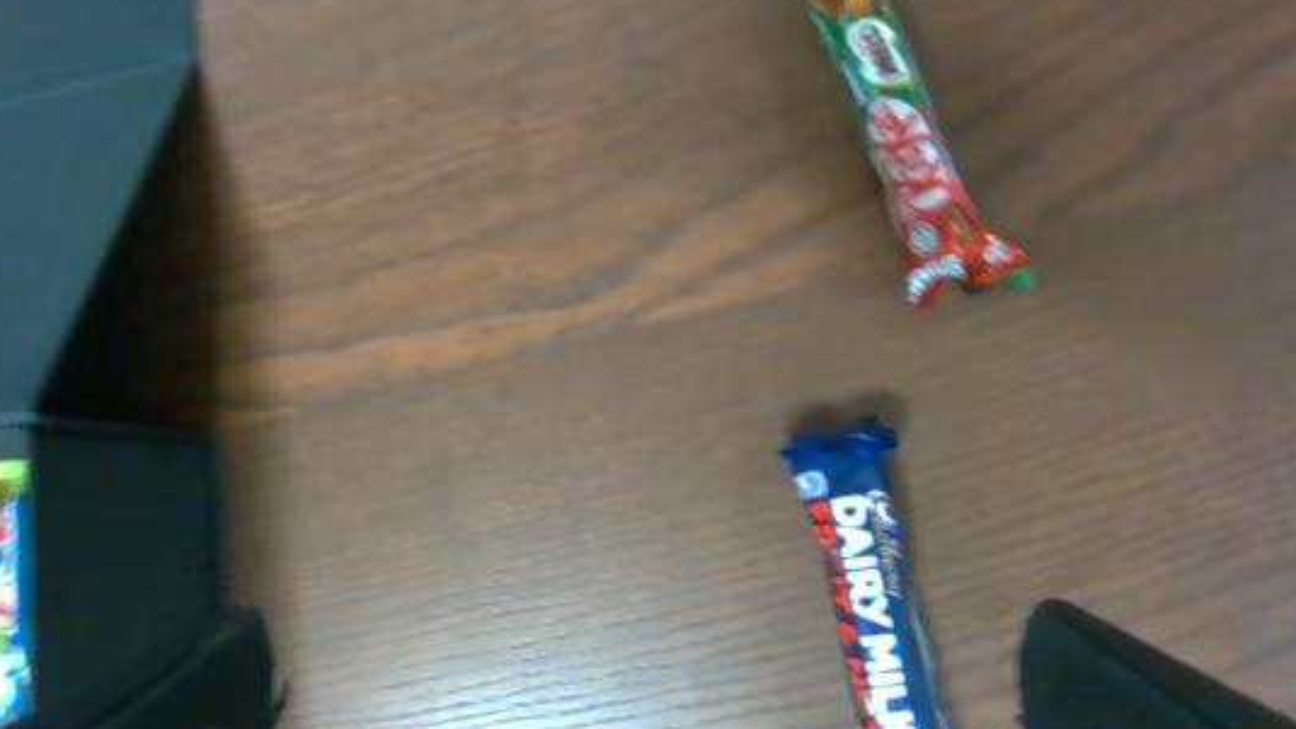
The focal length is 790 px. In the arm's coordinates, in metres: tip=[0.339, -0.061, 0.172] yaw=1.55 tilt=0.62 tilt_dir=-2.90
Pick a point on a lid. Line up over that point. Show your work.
Lid: at (30, 52)
Where the gripper would land: (730, 566)
Gap right in the picture: about -0.315 m
Gap up in the picture: about 0.222 m
Picture right, in the arm's axes = (cos(yaw), sin(yaw)) = (cos(1.55), sin(1.55)) = (0.021, 1.000)
Picture up, in the arm's axes = (-sin(yaw), cos(yaw)) = (-1.000, 0.021)
Move = gap right * picture right + gap up * picture up = -0.315 * (0.021, 1.000) + 0.222 * (-1.000, 0.021) = (-0.229, -0.310) m
Target = tip + move = (0.339, -0.061) + (-0.229, -0.310) = (0.110, -0.371) m
Length of the move = sqrt((-0.229)^2 + (-0.310)^2) = 0.385 m
Lined up before moving (within 0.02 m)? 0.385 >= 0.02, so no
